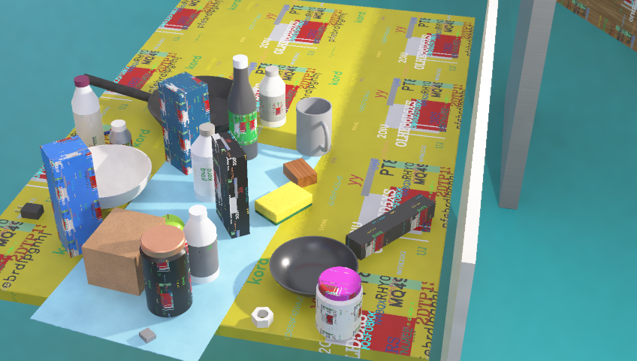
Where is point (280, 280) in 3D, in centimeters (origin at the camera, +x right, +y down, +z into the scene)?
(-6.7, 17.5, 150.2)

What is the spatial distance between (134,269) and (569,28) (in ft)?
10.863

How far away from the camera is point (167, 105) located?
5.666 feet

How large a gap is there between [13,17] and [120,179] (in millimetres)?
2827

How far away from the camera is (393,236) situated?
161.3 cm

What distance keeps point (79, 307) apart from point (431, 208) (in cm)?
68.2

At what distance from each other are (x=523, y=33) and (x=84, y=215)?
1812 millimetres

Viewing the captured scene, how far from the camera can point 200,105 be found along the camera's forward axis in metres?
1.725

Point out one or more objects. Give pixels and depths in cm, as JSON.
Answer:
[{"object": "bottle", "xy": [87, 113], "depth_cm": 177.8}]

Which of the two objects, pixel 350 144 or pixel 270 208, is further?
pixel 350 144

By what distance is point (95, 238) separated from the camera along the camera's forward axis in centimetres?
147.8

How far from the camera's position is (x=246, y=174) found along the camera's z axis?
1547 mm

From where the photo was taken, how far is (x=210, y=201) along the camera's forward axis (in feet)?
5.607

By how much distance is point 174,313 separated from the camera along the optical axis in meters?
1.434

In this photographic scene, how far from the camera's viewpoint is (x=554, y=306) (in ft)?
8.549

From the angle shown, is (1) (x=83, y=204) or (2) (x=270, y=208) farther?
(2) (x=270, y=208)

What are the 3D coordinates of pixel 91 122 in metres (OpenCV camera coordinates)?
(-0.478, -0.122, 1.793)
